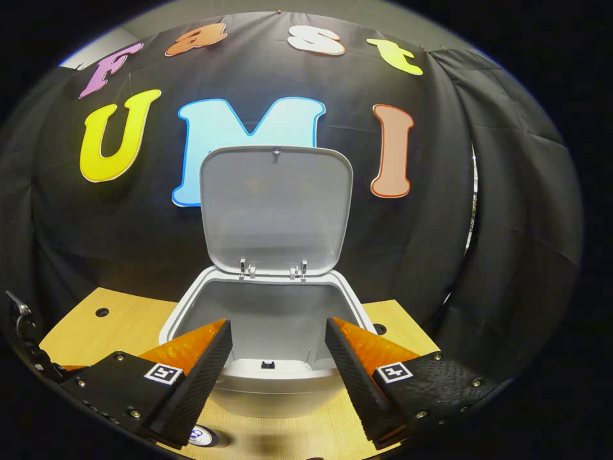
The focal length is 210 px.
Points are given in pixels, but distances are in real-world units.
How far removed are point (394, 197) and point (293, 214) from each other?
38.4 centimetres

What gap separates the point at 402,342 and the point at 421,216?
0.403 metres

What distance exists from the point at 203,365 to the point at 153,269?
50.1 cm

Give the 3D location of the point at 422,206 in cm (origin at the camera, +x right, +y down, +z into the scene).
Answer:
(33.9, -8.6, 54.4)

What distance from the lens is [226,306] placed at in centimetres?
26.4

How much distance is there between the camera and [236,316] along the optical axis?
0.919 ft

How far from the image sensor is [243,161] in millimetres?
188

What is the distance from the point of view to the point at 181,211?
393 mm

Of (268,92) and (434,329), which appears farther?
(434,329)

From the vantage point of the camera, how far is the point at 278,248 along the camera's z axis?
0.807ft

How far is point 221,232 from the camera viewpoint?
22.0cm

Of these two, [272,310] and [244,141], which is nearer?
[272,310]

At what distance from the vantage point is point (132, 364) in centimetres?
4.4

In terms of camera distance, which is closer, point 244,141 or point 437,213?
point 244,141

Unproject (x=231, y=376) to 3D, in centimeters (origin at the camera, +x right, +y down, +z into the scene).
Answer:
(-4.8, 11.5, 10.5)

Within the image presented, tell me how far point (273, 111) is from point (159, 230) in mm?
388

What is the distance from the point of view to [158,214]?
1.261ft

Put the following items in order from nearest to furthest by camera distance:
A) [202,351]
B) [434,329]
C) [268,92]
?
[202,351] < [268,92] < [434,329]

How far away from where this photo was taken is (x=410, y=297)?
66.3 centimetres

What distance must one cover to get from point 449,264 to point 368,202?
0.443 meters

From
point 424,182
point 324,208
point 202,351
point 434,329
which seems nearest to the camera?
point 202,351

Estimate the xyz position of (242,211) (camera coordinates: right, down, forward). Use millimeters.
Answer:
(-66, -24, 215)

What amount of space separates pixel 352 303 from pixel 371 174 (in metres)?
0.372
